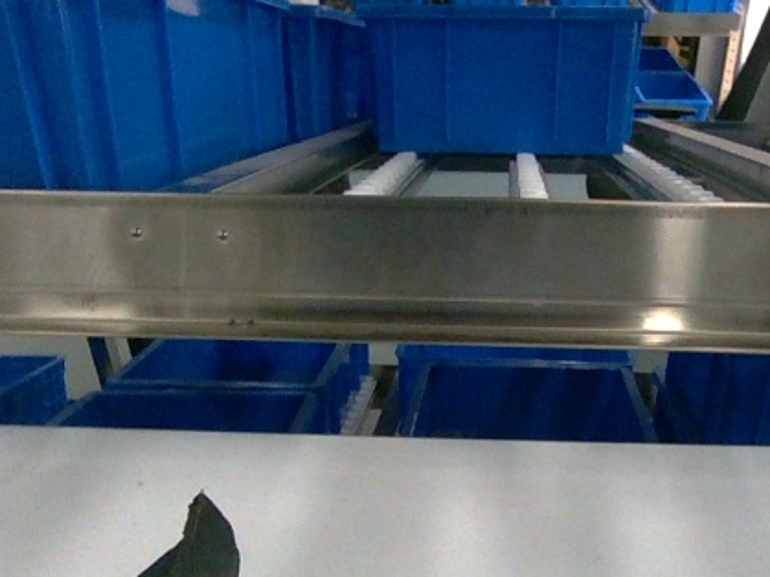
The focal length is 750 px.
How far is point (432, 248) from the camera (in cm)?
48.9
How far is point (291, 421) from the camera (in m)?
1.059
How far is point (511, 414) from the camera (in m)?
1.204
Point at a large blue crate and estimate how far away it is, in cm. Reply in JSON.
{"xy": [452, 65], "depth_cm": 88.4}
